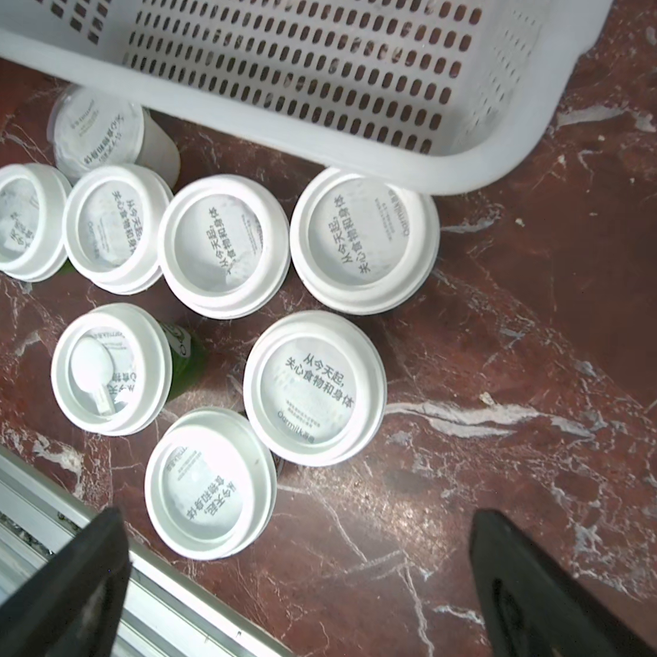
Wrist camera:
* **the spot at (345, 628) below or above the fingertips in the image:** below
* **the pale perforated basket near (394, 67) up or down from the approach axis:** up
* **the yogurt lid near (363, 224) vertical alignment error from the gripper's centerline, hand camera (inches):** 1.3 up
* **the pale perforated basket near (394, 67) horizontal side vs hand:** right
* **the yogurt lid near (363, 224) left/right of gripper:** right
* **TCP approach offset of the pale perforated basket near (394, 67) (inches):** 9.1
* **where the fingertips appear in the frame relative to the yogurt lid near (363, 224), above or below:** below
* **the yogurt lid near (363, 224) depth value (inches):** 7.8
